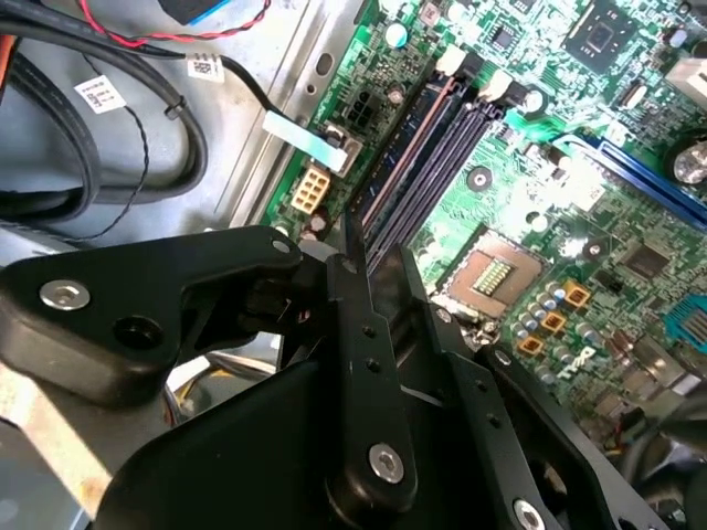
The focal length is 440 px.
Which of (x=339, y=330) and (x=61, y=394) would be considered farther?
(x=339, y=330)

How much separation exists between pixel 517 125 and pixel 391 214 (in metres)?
0.07

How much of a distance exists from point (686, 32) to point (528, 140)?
0.235 ft

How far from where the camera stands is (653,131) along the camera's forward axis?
0.20m

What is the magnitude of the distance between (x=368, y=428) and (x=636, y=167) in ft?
0.62

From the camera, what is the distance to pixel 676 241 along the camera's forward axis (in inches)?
8.77

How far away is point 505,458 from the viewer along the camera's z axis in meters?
0.07

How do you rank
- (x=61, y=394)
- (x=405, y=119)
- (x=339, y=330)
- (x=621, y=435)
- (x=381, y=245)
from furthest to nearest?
(x=621, y=435)
(x=381, y=245)
(x=405, y=119)
(x=339, y=330)
(x=61, y=394)

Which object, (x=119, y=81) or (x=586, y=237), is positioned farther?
(x=586, y=237)

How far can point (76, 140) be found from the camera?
16.8 cm

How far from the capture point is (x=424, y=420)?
8.4 centimetres

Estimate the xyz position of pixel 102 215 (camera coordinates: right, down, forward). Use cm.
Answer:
(-12.5, -2.4, 21.7)

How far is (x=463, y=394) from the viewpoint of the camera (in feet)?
0.28

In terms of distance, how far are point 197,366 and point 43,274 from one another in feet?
0.54

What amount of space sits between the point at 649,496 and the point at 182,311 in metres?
0.23

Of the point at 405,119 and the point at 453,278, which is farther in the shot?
the point at 453,278

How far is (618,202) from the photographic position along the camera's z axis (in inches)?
8.33

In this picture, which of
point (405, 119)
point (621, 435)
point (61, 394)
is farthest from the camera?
point (621, 435)

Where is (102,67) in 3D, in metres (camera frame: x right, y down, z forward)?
(-0.104, -0.081, 0.179)

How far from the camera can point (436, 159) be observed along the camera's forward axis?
19.2 centimetres

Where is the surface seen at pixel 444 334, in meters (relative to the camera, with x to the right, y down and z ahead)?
(0.024, 0.018, 0.114)

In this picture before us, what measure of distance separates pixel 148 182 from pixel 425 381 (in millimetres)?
175

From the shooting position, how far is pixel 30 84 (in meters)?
0.15
